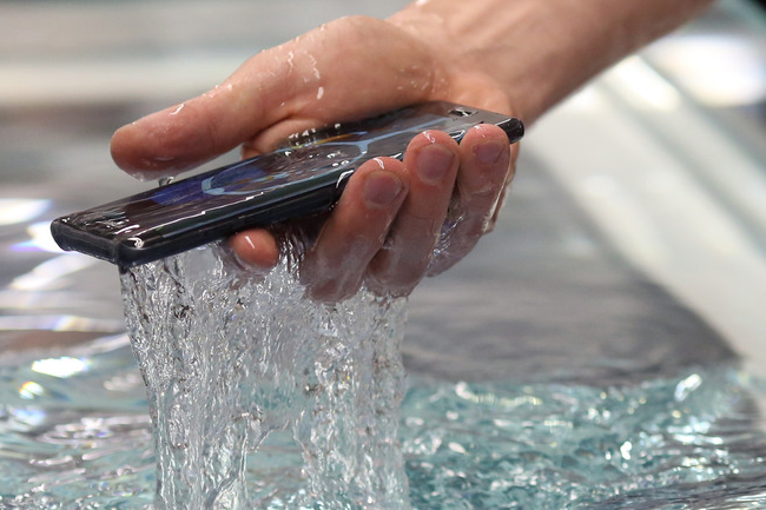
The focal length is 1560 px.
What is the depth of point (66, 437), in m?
0.587
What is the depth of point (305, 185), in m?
0.497
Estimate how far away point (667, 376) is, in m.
0.629
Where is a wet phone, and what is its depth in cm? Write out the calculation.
Pixel: (259, 186)
Edge pixels: (61, 246), (517, 119)
Size in the image = sqrt((517 - 61)^2 + (246 - 119)^2) = 473 px
Actual size: about 15.0 cm
Depth = focal length * actual size / size in the image = 1560 * 15.0 / 473 = 49.5 cm
